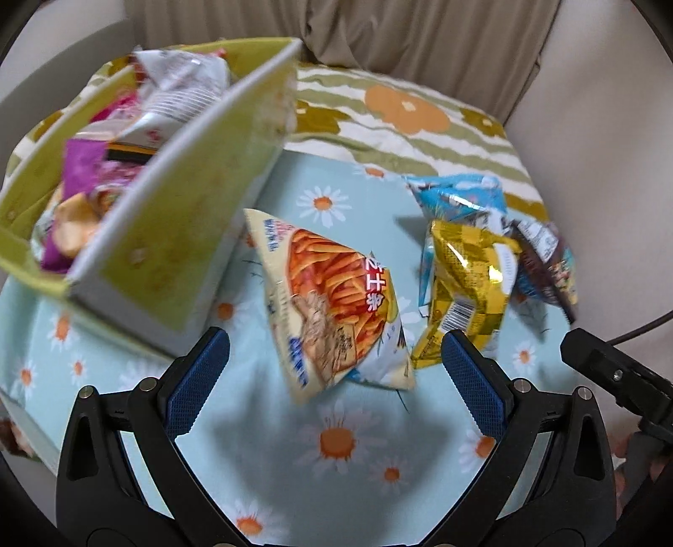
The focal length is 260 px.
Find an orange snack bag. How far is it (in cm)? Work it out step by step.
Position in the image: (332, 303)
Edge pixels: (268, 313), (392, 284)
Size in the image = √((392 − 268)² + (313 − 284)²) = 127 px
Physical size ≈ 7.2 cm
Depth = focal length × physical size ÷ size in the image = 260 × 7.2 ÷ 127 = 14.7 cm
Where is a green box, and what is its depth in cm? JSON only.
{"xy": [168, 219], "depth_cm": 10.3}
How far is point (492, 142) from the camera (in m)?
0.727
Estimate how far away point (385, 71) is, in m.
0.977
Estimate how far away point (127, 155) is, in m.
0.117
